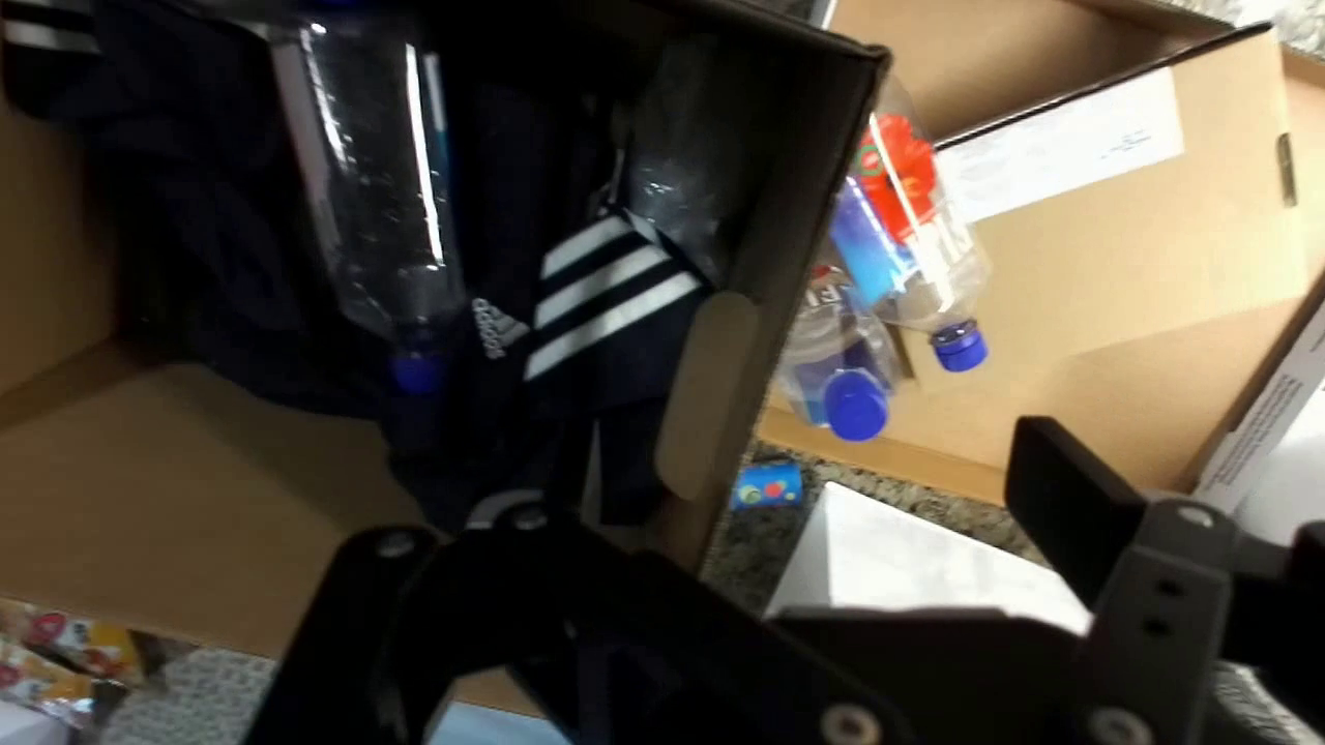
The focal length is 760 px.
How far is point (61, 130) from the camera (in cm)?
42.5
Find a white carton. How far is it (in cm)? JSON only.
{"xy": [905, 563], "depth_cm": 50.6}
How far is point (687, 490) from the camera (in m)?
0.356
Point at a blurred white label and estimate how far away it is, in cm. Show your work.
Location: (1066, 146)
Endpoints: (1050, 109), (1079, 187)
Size in pixels = √((1079 - 1050)² + (187 - 109)²) = 83 px
Physical size ≈ 5.0 cm
Depth = focal length · physical size / size in pixels = 760 · 5.0 / 83 = 45.8 cm
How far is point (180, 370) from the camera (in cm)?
51.1
